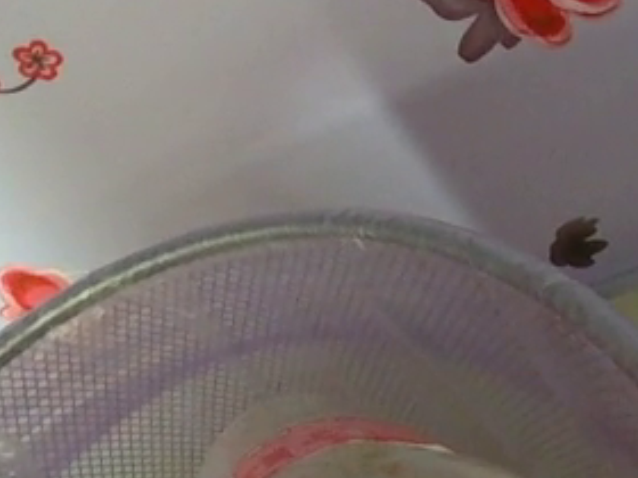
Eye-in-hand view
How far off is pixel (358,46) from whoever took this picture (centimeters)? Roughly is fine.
40 cm

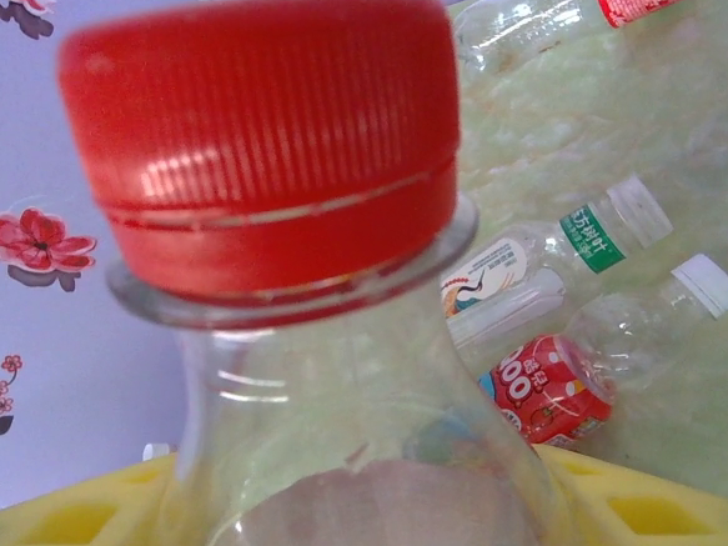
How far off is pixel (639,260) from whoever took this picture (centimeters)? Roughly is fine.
31 cm

